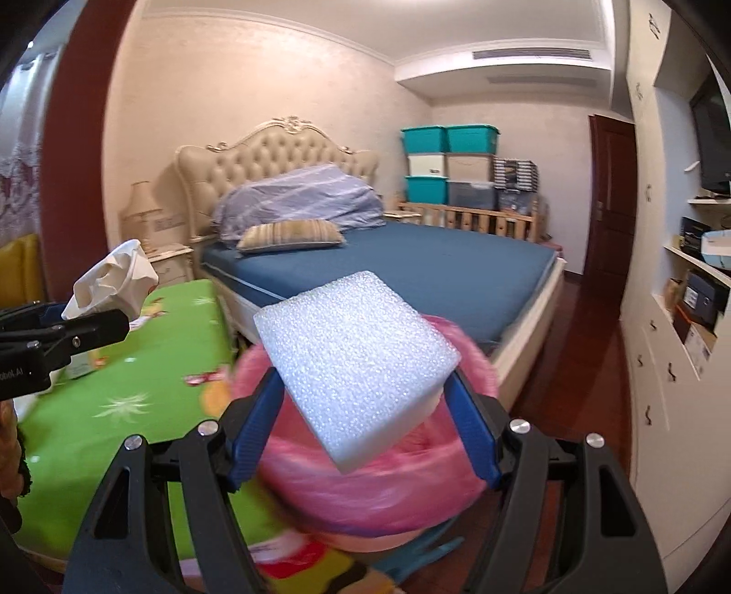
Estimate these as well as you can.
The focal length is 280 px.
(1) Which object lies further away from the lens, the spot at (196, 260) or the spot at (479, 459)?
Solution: the spot at (196, 260)
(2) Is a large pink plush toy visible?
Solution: no
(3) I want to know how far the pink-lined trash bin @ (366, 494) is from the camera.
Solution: 135 mm
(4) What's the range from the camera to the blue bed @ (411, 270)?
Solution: 1042 mm
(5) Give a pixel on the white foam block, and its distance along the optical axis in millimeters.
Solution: (357, 361), 102 mm
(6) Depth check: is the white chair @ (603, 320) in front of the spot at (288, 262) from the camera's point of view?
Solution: no white chair in view
